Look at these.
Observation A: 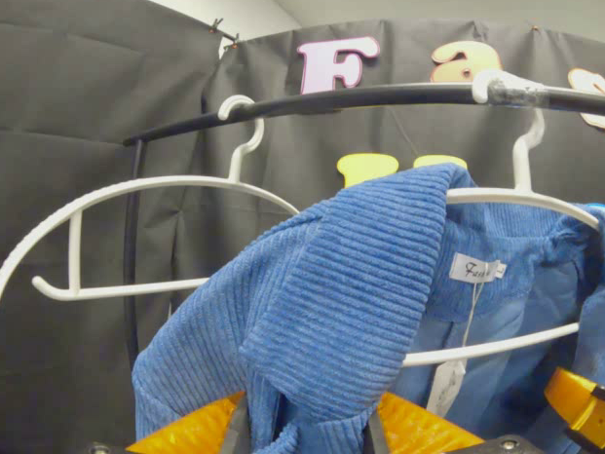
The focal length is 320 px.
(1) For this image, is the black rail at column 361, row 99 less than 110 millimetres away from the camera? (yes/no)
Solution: no
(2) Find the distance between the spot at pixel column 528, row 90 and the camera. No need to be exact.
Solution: 140 millimetres
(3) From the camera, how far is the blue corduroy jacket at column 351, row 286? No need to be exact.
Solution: 107 millimetres
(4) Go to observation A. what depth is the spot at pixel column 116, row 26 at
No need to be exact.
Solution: 740 millimetres
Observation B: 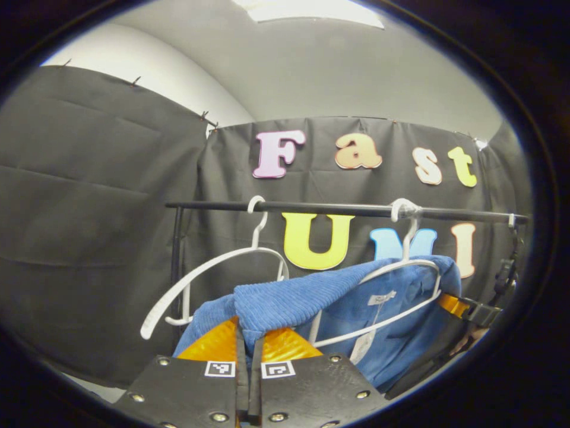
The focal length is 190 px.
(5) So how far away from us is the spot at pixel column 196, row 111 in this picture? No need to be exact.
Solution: 1093 millimetres
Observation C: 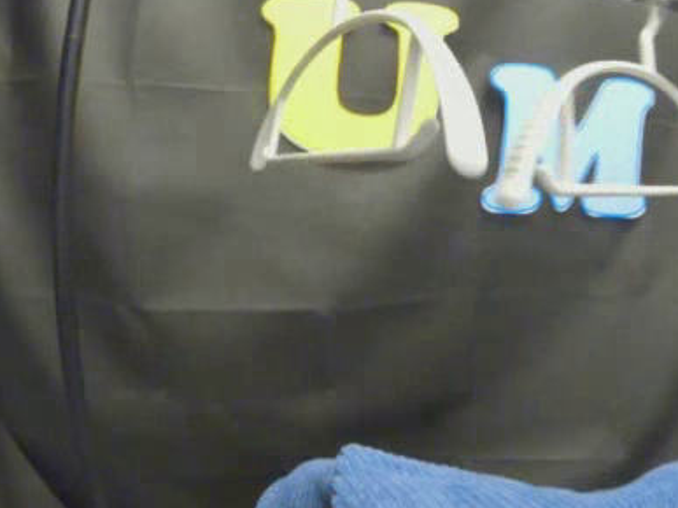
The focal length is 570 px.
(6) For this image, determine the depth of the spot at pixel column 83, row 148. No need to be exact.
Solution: 813 millimetres
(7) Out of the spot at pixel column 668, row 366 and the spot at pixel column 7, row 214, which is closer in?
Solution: the spot at pixel column 7, row 214
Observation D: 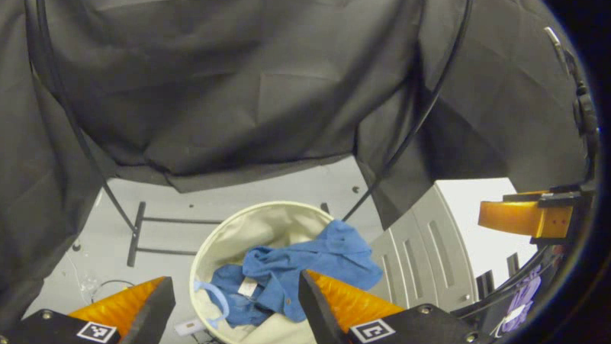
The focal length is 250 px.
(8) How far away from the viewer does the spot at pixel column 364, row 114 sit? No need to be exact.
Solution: 1215 millimetres
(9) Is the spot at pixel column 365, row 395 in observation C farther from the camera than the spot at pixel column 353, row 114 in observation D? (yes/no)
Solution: no
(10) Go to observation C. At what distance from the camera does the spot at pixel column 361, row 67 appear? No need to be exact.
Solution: 868 millimetres
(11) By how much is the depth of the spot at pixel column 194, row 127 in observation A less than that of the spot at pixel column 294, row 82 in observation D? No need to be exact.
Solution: 607 millimetres
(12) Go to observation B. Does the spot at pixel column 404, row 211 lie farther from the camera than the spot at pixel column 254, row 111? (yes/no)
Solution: no
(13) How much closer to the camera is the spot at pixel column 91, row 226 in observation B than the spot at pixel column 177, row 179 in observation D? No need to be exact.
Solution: 563 millimetres
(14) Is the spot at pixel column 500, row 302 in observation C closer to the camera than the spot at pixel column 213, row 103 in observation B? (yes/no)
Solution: yes
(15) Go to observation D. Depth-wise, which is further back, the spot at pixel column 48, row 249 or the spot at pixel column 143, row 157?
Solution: the spot at pixel column 143, row 157
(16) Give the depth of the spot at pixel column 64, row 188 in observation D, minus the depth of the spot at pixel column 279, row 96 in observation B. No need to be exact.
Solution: -1381 millimetres
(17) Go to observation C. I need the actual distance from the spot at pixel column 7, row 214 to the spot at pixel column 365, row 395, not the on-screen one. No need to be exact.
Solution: 697 millimetres
